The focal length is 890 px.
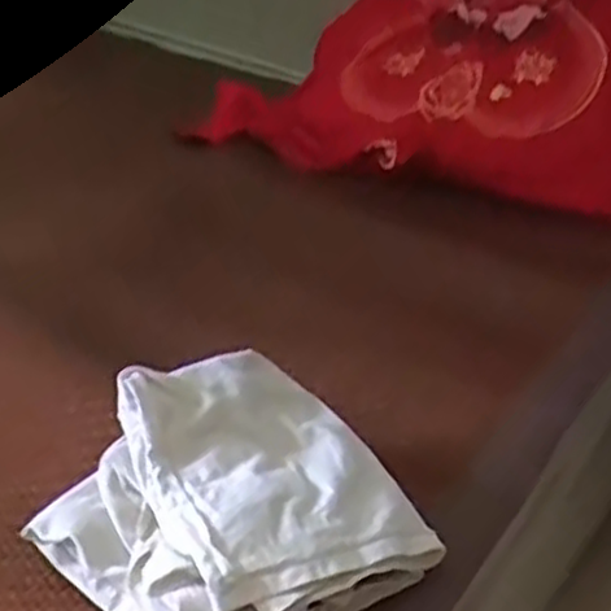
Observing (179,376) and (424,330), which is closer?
(179,376)

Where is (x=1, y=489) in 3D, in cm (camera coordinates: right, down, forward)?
(-20.8, 12.7, 61.8)

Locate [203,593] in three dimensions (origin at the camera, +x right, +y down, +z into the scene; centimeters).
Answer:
(-5.5, 15.3, 46.8)

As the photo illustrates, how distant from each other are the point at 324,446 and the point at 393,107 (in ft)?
2.251

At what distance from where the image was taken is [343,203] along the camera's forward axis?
1.150 metres

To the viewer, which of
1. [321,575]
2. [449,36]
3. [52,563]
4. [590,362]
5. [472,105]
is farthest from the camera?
[449,36]

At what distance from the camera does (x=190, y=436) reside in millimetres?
547

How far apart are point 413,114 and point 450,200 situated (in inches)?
5.27

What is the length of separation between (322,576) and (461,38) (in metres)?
0.874

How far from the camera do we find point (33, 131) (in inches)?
61.55

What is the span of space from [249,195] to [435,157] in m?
0.263

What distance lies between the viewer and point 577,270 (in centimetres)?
90.7

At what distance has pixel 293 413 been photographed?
0.583m

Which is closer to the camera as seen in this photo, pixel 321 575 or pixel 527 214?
pixel 321 575

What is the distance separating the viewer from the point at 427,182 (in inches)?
43.35

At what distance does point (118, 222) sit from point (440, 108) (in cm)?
55.4

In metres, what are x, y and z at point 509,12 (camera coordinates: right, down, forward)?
(0.261, -0.373, 1.165)

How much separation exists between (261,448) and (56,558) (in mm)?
141

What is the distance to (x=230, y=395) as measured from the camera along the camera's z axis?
0.574 metres

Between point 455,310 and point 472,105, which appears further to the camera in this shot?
point 472,105

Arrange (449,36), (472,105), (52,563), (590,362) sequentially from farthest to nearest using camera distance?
(449,36) → (472,105) → (590,362) → (52,563)

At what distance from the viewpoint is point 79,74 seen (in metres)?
1.530

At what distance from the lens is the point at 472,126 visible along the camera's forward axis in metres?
1.099
